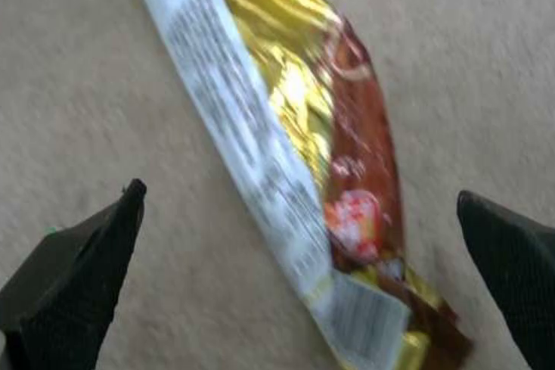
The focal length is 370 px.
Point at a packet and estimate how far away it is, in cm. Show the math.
Location: (277, 73)
Opposite edges: (243, 199), (388, 125)
Size in the image = √((388 - 243)² + (199 - 125)²) = 163 px
True size ≈ 5.8 cm
Distance from the camera = focal length × true size / size in the image = 370 × 5.8 / 163 = 13.2 cm
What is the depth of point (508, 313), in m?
0.100
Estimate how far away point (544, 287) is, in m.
0.086
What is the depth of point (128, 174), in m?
0.151
